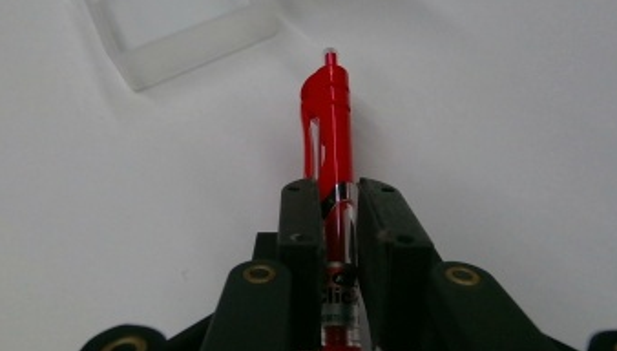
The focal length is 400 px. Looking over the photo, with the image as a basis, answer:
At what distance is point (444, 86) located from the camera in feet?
0.527

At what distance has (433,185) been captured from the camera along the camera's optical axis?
0.138 meters

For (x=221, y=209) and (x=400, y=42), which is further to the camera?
(x=400, y=42)

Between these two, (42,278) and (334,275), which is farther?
(42,278)

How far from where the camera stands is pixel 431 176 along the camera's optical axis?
0.460ft

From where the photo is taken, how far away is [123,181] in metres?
0.143

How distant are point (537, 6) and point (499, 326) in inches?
7.03

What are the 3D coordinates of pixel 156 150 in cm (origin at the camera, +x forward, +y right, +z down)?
(15.0, -5.8, -0.9)

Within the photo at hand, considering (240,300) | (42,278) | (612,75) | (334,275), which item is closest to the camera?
(240,300)

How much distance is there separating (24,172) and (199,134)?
68 mm

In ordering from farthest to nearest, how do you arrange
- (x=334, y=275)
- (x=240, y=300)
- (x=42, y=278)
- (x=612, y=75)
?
(x=612, y=75) > (x=42, y=278) > (x=334, y=275) > (x=240, y=300)

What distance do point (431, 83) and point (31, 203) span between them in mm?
159

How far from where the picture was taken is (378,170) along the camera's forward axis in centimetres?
14.2

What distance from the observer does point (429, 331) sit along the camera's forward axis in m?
0.067

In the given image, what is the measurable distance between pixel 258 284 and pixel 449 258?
0.264 ft

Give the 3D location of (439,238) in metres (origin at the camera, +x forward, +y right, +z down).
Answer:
(0.128, 0.042, 0.020)

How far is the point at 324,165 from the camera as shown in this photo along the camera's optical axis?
9.7cm

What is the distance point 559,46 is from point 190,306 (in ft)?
0.582

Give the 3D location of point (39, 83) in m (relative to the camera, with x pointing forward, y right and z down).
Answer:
(0.171, -0.119, -0.041)

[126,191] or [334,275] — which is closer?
[334,275]

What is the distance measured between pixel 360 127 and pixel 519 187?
5.9cm

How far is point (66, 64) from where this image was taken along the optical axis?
0.176 metres

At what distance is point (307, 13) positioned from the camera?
0.612ft
